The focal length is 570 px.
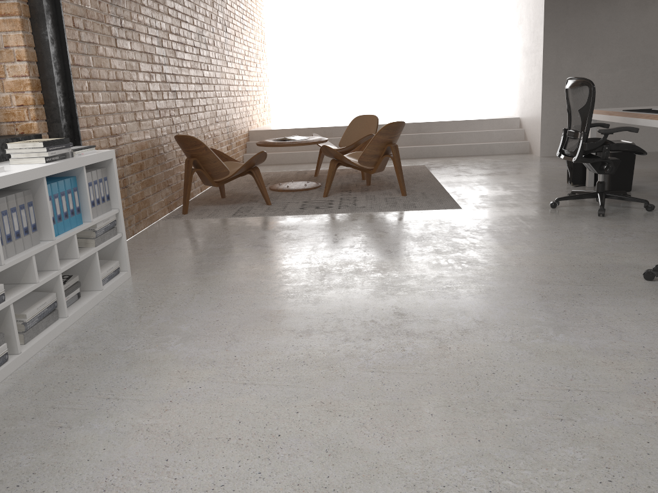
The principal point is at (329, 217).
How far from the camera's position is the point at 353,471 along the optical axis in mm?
1635

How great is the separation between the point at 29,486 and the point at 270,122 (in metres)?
10.5

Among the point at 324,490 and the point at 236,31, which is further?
the point at 236,31

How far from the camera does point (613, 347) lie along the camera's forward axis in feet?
7.54

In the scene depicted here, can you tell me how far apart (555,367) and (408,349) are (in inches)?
22.5

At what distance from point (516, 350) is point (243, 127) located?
7322mm

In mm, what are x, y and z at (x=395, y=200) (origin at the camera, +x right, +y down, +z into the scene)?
(648, -167, 5546)

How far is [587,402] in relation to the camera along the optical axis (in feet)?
6.29

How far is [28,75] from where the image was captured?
326cm

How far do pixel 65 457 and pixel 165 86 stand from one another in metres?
4.33

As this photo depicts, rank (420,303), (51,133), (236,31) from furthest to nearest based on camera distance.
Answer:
(236,31)
(51,133)
(420,303)

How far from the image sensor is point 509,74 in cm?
974

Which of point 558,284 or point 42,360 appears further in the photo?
point 558,284

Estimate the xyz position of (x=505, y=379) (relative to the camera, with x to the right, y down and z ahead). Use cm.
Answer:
(65, 60, 209)

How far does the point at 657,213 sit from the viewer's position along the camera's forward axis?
4.49 meters

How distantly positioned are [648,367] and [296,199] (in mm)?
4129

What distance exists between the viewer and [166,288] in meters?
3.31

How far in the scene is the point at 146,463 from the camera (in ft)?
5.64

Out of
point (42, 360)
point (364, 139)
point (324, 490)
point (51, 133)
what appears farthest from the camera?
point (364, 139)

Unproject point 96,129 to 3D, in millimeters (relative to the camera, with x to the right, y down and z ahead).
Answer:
(-1659, -630, 4054)

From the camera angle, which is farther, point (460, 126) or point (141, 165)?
point (460, 126)

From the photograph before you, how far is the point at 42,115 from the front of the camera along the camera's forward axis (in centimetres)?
338

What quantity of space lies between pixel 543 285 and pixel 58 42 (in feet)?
10.5
